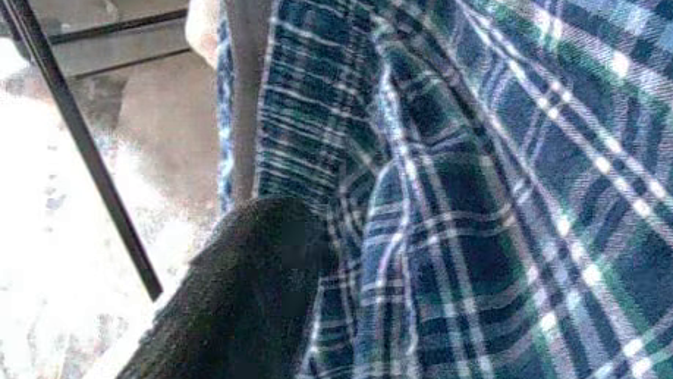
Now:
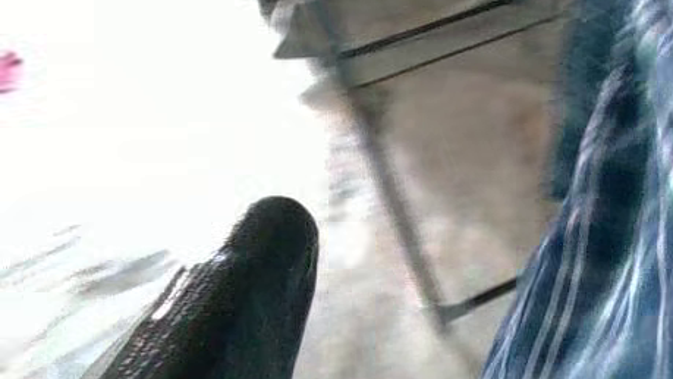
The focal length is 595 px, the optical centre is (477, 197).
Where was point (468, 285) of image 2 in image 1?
hidden
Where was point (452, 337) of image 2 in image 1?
hidden
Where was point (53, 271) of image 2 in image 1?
out of view
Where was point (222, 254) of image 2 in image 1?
on the gripper
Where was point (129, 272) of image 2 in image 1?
out of view
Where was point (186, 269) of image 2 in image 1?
on the gripper
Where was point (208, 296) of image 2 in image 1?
on the gripper
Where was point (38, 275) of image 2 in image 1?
out of view
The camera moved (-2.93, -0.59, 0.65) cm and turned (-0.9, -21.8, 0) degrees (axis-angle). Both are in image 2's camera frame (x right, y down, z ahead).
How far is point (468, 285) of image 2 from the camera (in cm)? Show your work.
Match in image 1: hidden, so can't triangulate
Estimated depth ≈ 92.8 cm
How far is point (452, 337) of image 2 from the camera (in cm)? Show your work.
Match in image 1: hidden, so can't triangulate
Estimated depth ≈ 87.7 cm
